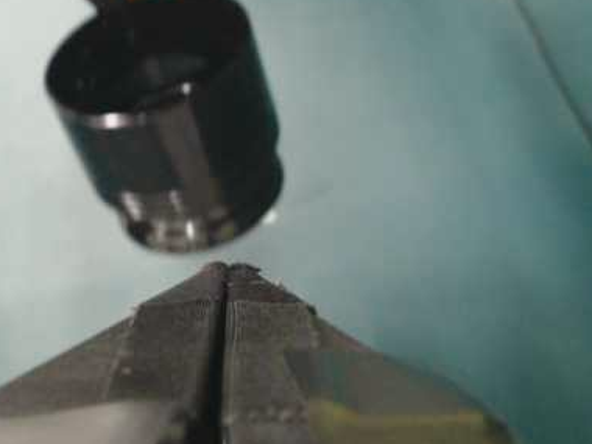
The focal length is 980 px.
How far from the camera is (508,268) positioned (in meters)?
0.41

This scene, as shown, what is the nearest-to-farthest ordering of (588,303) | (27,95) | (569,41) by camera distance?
(588,303)
(569,41)
(27,95)

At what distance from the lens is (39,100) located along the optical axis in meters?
0.56

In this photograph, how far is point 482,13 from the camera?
523 mm

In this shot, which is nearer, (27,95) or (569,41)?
(569,41)

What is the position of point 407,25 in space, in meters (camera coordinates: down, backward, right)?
(-0.104, -0.529, 0.059)

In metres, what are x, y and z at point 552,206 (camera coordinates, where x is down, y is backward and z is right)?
(-0.007, -0.426, 0.111)

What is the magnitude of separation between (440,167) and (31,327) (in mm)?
202

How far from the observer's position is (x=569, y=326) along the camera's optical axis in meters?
0.38

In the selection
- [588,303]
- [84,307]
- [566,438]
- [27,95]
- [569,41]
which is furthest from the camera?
[27,95]

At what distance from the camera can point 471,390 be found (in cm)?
37.4

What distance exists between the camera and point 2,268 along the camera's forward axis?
47.3cm

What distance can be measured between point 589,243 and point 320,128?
14.8 centimetres

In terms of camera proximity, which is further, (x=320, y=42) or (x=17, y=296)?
(x=320, y=42)

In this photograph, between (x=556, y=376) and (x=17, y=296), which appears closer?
(x=556, y=376)

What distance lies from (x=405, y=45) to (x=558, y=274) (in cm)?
17.0

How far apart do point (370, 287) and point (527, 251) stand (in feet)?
0.22

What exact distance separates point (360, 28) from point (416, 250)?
0.16m

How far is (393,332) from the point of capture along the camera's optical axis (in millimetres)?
400

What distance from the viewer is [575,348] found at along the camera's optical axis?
1.236 feet

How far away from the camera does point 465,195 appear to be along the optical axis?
441 millimetres

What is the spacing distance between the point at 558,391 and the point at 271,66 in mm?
248

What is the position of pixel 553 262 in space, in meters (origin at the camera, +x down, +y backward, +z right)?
(0.017, -0.406, 0.107)
